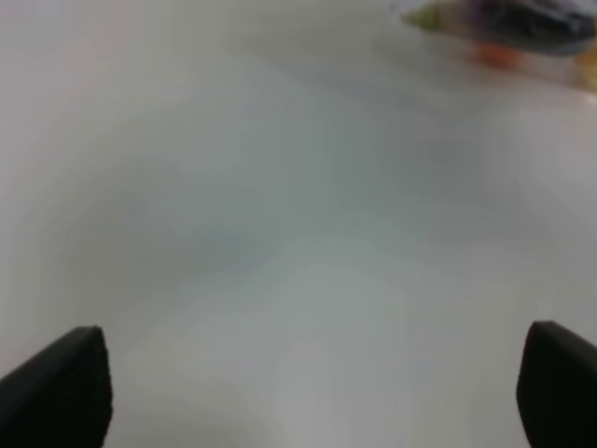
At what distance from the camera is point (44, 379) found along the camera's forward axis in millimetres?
94

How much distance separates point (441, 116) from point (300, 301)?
191 millimetres

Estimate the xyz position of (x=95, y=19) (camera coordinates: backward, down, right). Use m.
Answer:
(-0.453, -0.165, -0.165)

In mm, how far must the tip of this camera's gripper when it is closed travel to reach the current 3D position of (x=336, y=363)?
198

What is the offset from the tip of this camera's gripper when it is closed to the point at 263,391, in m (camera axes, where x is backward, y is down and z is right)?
(-0.181, 0.058, -0.025)

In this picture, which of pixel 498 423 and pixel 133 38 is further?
pixel 133 38

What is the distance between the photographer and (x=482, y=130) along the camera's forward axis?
1.390ft

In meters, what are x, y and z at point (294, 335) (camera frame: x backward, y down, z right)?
(-0.322, 0.061, -0.005)

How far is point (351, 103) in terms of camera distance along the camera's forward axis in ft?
1.40

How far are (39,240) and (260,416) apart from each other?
0.17 meters

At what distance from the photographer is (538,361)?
11.8 cm

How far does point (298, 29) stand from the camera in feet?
1.55

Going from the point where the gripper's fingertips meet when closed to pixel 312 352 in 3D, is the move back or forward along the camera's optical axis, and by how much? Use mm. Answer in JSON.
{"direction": "forward", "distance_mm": 194}

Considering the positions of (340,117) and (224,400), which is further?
(340,117)

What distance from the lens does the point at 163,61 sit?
0.43 m

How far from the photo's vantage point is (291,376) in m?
0.31

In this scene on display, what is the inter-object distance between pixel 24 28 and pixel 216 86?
157 mm

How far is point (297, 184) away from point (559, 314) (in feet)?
0.59

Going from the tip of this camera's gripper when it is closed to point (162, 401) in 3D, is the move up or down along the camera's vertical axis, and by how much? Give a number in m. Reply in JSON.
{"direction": "down", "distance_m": 0.061}

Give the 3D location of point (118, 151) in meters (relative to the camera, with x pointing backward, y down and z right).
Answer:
(-0.378, -0.050, -0.123)

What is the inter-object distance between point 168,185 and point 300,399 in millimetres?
160

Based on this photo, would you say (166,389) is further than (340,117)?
No

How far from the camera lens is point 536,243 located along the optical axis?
370 mm

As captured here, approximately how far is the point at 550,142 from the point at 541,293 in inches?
5.22

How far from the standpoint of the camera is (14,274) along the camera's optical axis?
1.067ft
